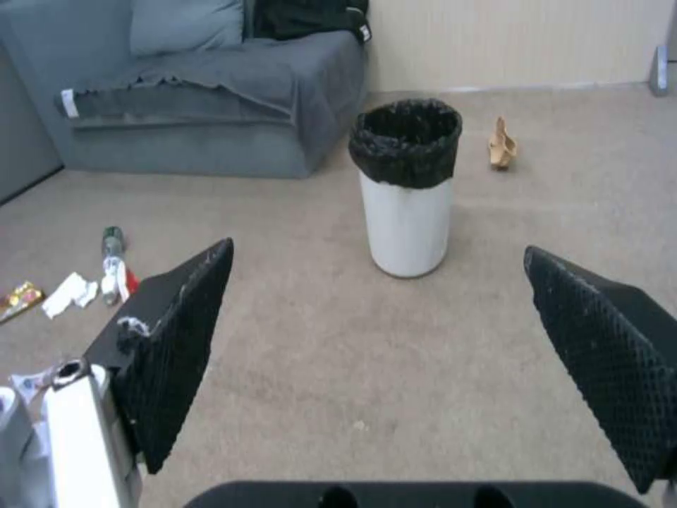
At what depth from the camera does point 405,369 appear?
2.167ft

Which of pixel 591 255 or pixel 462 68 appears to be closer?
pixel 591 255

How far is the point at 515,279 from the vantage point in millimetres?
773

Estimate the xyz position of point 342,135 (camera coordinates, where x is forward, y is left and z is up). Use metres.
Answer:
(1.479, -0.015, 0.394)

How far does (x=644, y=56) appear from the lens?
1.375m

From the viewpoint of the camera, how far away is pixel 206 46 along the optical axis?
156.7cm

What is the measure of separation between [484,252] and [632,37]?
3.781ft

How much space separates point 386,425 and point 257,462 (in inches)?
8.78

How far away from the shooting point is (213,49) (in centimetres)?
156.7

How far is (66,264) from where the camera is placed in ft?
3.680

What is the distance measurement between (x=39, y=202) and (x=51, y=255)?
1.638ft

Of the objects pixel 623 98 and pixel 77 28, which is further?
pixel 77 28

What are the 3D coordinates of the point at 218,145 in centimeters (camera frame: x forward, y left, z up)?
(132.6, 45.9, 32.6)

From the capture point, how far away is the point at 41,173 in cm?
166.9

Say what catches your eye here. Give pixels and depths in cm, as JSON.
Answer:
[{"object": "sofa", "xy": [211, 105], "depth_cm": 122.5}]

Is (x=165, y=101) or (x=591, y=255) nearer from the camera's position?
(x=591, y=255)

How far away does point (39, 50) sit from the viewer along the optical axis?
1.488m

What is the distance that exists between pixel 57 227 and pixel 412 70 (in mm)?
1602
